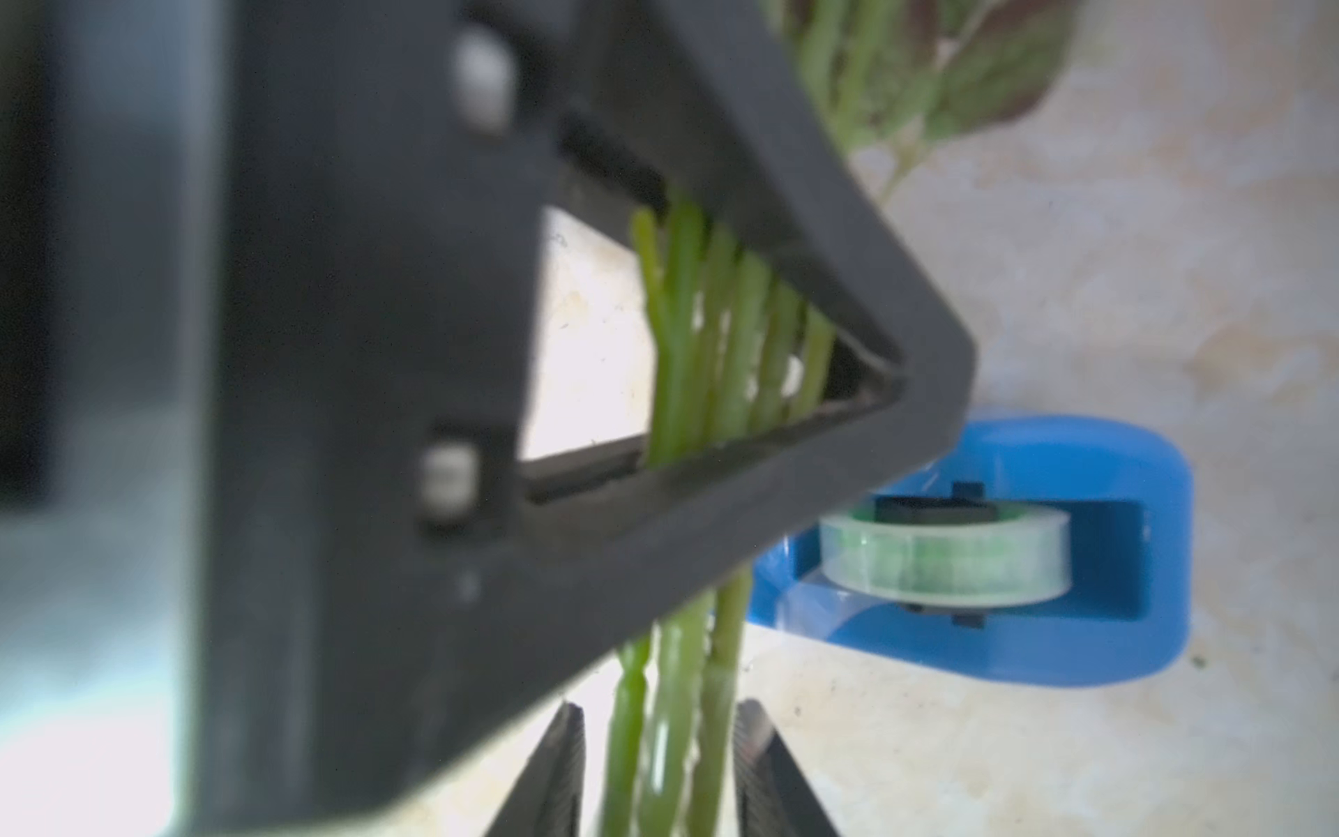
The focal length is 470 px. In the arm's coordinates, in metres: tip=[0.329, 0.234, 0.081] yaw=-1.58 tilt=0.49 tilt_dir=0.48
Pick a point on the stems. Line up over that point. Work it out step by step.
Stems: at (673, 695)
Going straight down, the gripper lands at: (664, 701)
Error right in the picture: about 0.009 m
Error up in the picture: about 0.019 m
Picture right, in the arm's axes = (cos(yaw), sin(yaw)) = (cos(-1.58), sin(-1.58)) = (-0.009, -1.000)
Picture up, in the arm's axes = (-sin(yaw), cos(yaw)) = (1.000, -0.009)
Move = error right * picture right + error up * picture up = 0.009 * (-0.009, -1.000) + 0.019 * (1.000, -0.009) = (0.019, -0.009) m
Target = tip + move = (0.329, 0.234) + (0.019, -0.009) = (0.348, 0.225) m
Length of the move = sqrt(0.019^2 + (-0.009)^2) = 0.021 m
Lined up already (within 0.02 m)? 0.021 >= 0.02, so no
